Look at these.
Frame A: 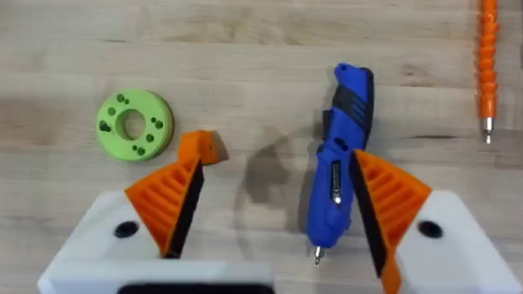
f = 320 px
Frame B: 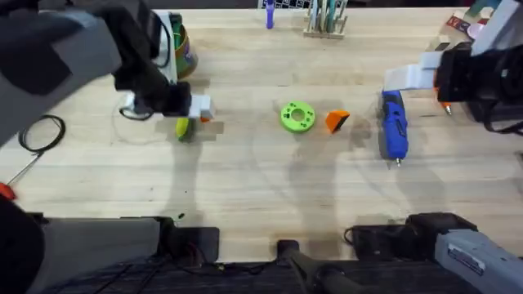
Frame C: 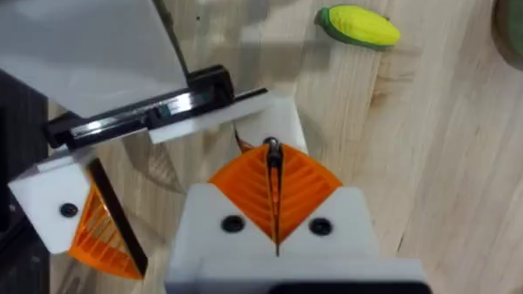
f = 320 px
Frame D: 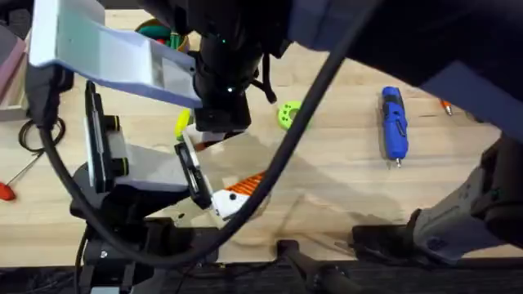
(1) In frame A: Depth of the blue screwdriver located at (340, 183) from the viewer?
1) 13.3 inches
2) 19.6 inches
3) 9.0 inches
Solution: 1
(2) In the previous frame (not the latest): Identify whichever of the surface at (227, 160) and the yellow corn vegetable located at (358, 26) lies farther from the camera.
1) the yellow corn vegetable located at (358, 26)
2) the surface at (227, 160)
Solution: 2
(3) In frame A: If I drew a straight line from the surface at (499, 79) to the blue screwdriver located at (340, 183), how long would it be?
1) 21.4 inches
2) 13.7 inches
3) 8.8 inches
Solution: 3
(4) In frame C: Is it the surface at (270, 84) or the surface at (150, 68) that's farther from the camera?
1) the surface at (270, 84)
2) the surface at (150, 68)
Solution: 1
